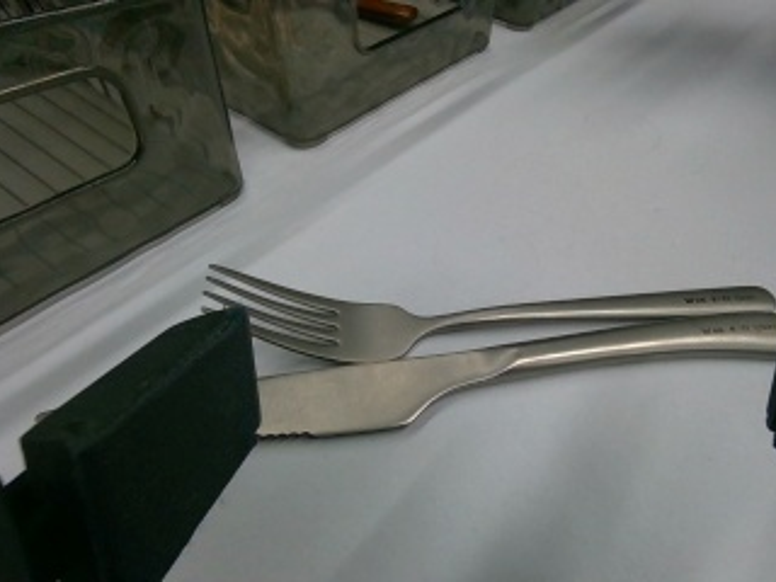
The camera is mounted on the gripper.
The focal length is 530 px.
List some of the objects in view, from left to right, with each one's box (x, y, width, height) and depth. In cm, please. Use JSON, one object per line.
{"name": "silver metal fork", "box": [204, 264, 572, 100], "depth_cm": 16.2}
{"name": "transparent gray plastic bin", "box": [206, 0, 289, 148], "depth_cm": 20.5}

